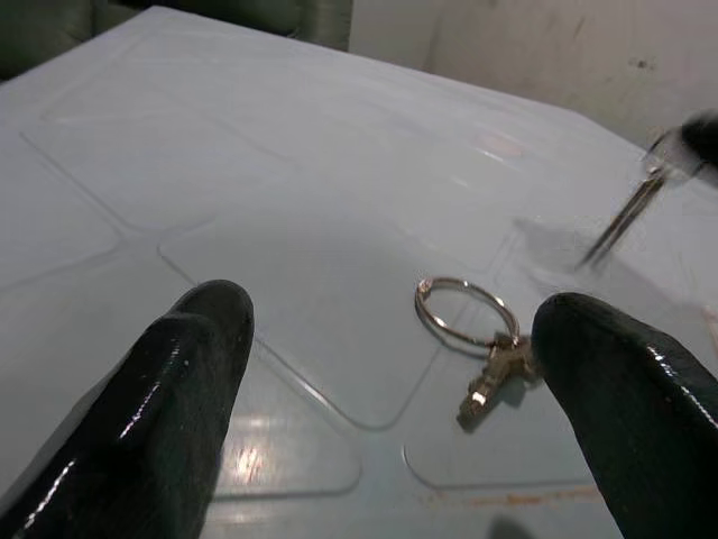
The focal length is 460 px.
- the spot at (603, 305) depth value: 8.8cm
- the spot at (16, 341) depth from viewpoint: 10.9cm
- depth at the spot at (174, 343): 6.9cm
- measured depth of the spot at (344, 373): 13.1cm
- distant one of the spot at (342, 318), the spot at (100, 345): the spot at (342, 318)
